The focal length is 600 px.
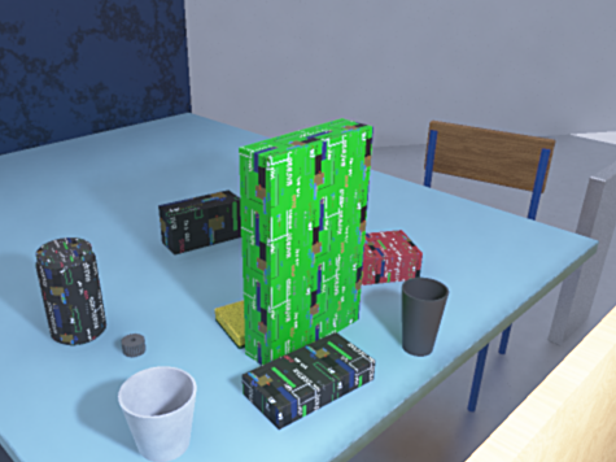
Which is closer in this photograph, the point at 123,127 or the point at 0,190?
the point at 0,190

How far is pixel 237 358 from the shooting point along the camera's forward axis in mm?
899

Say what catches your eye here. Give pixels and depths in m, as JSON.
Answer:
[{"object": "box", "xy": [200, 221], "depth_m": 1.193}, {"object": "jar", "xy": [70, 291], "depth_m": 0.870}, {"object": "cup", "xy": [422, 314], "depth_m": 0.875}]

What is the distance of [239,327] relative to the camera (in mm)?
929

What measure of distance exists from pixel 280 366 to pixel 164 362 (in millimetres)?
187

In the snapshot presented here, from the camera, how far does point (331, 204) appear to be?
84.6 centimetres

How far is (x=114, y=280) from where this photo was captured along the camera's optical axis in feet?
3.591

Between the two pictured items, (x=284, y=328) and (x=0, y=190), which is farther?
(x=0, y=190)

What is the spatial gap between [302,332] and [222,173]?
2.647 ft

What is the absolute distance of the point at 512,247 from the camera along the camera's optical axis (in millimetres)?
1256

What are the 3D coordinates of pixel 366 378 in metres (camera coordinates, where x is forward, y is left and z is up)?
(0.851, -0.083, -0.209)

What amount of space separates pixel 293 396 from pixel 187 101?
156.7 cm

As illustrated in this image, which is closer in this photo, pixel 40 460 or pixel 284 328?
pixel 40 460

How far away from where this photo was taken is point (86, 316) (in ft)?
2.948

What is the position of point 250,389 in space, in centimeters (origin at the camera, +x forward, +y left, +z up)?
(80.2, 7.7, -21.4)

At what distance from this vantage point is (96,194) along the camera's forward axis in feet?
4.801

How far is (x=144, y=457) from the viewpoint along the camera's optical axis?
71.7 cm

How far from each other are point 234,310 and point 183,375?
24.0 centimetres
